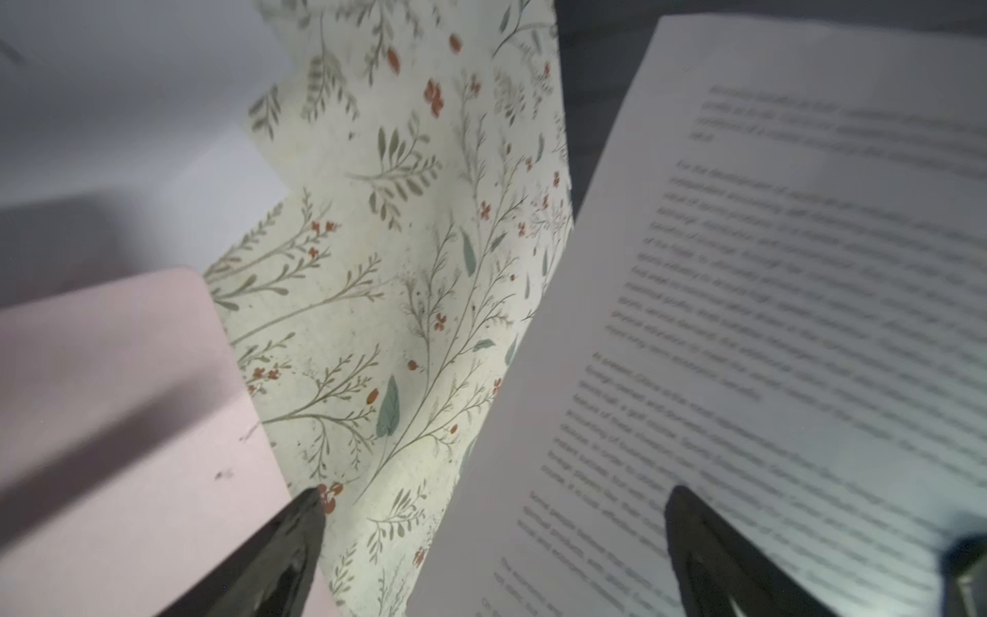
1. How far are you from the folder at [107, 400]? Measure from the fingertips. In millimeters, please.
Around 114 mm
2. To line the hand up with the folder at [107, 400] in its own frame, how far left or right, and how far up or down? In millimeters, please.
Left 110 mm; up 21 mm
